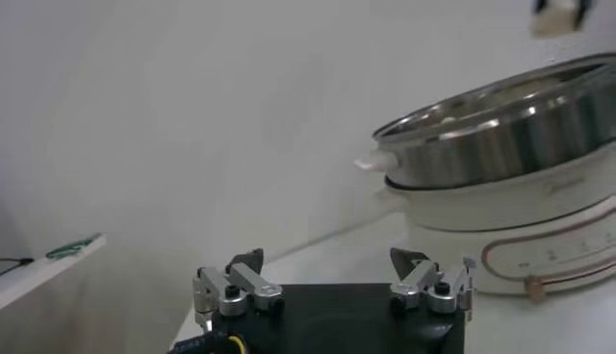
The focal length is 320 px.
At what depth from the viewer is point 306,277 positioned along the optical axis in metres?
0.594

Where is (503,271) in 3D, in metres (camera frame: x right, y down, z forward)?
(0.214, 0.102, 0.348)

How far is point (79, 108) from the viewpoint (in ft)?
2.145

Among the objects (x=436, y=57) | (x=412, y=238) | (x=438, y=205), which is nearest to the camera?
(x=438, y=205)

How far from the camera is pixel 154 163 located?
2.253 ft

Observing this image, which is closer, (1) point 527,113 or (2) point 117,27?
(1) point 527,113

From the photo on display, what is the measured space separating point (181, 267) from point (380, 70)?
64.1cm

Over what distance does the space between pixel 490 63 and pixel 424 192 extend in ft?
1.762

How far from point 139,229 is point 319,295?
667 millimetres

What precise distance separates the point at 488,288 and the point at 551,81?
1.074 ft

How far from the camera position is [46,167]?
0.666 metres

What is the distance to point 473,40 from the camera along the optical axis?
719mm

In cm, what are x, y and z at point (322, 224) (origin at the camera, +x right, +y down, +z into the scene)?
(2.8, 10.5, 74.7)

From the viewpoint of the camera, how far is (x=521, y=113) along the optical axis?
11.71 inches

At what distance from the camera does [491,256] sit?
0.350 meters

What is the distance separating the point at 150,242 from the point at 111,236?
86 millimetres

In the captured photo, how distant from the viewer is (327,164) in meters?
0.727

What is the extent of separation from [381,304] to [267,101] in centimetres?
59.8

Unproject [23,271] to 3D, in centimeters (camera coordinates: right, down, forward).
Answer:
(-48.2, 15.4, 52.5)

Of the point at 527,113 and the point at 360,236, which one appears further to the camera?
the point at 360,236

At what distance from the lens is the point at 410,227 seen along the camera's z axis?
18.15 inches

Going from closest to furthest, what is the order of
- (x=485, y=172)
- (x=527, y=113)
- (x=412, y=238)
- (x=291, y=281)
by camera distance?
1. (x=527, y=113)
2. (x=485, y=172)
3. (x=412, y=238)
4. (x=291, y=281)

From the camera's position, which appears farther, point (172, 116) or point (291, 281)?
point (172, 116)
